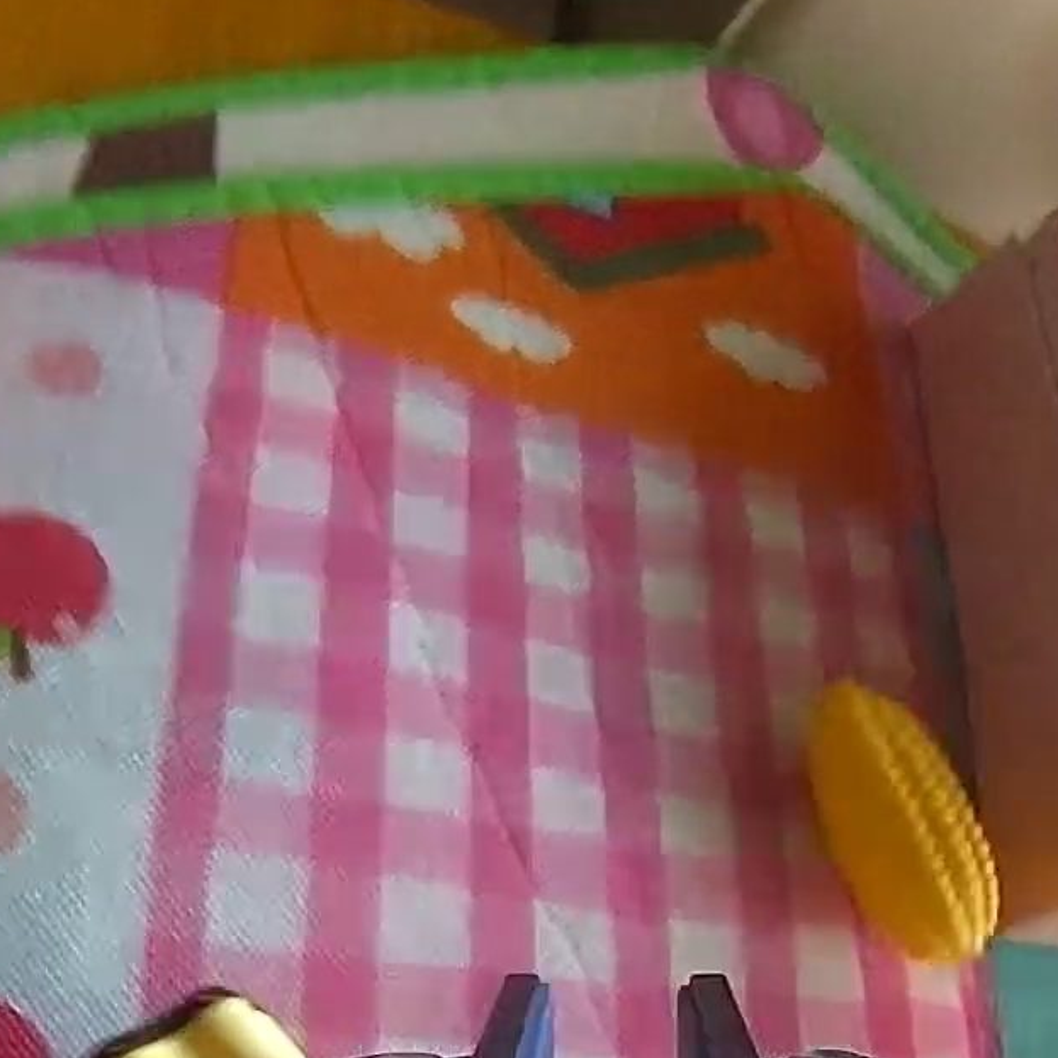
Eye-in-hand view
Which horizontal direction must the cardboard box at x=1029, y=613 itself travel to be centred in the picture? Return JSON.
Answer:
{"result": "left"}
in the photo, does the yellow toy corn cob have to go down or up to get to the cardboard box at x=1029, y=613? Return JSON.
Answer:
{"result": "up"}
Is the yellow toy corn cob narrow enough to fit between fingers that open to 2 centimetres? Return JSON.
Answer:
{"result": false}
Should the yellow toy corn cob be slid right or left to be centred horizontally, assuming the camera doesn't move? Return JSON.
Answer:
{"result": "left"}
